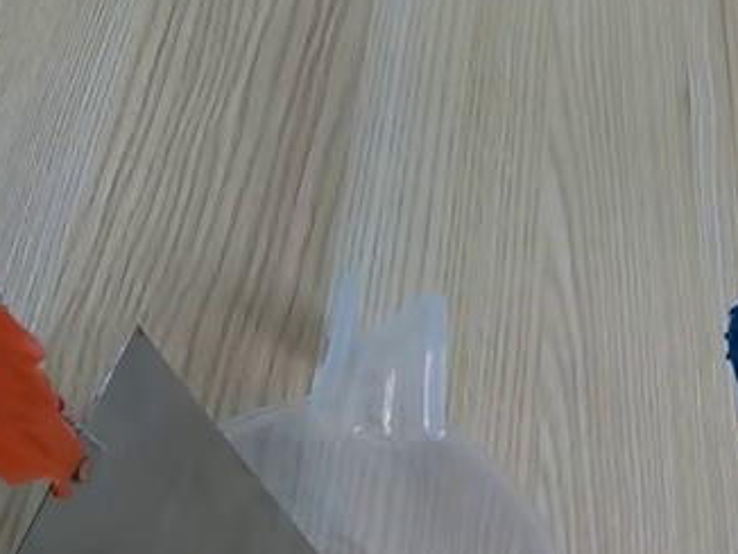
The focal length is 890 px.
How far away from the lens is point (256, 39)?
34.3 centimetres

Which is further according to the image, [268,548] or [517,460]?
[517,460]

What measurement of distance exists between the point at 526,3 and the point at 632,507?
216 mm

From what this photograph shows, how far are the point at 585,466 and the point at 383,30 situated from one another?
0.187 meters

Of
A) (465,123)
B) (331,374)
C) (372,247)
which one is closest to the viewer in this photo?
(331,374)

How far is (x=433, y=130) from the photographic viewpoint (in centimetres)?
34.1

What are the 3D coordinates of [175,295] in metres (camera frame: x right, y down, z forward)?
(-0.061, 0.006, 0.292)

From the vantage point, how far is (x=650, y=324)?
32.1 centimetres

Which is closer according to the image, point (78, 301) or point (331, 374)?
point (331, 374)

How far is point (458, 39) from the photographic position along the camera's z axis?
0.363m

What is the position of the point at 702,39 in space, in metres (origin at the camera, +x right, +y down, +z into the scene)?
(0.152, -0.108, 0.392)

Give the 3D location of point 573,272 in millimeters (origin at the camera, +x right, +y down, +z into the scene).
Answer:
(76, -2, 325)

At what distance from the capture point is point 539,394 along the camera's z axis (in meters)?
0.300

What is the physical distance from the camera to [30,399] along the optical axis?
0.299ft

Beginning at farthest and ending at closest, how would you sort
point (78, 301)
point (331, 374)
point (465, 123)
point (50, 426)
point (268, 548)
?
1. point (465, 123)
2. point (78, 301)
3. point (331, 374)
4. point (268, 548)
5. point (50, 426)

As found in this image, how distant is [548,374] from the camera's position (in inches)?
11.98

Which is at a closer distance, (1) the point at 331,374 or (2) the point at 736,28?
(1) the point at 331,374

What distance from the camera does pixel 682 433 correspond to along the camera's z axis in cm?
30.3

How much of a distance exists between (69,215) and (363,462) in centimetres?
14.3

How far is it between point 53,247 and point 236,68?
0.315 feet

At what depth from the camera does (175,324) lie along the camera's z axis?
0.942 ft

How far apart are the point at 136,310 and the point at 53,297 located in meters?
0.025

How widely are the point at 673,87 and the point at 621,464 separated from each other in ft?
0.570
